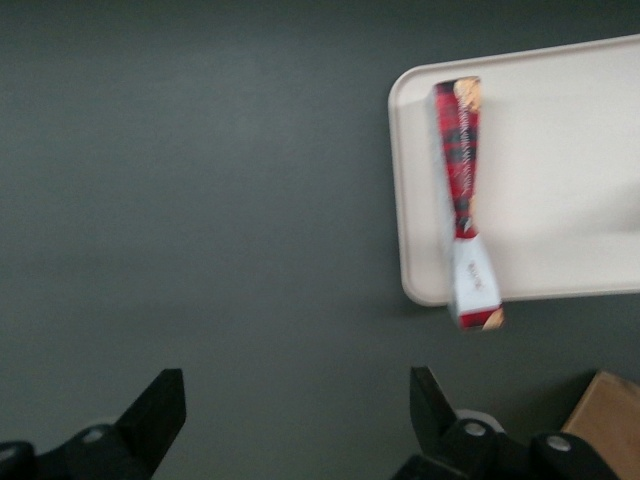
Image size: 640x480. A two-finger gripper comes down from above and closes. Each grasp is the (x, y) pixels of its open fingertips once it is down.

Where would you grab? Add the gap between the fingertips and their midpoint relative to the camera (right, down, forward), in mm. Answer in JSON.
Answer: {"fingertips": [[436, 211], [479, 205]], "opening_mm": 41, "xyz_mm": [132, -36, 379]}

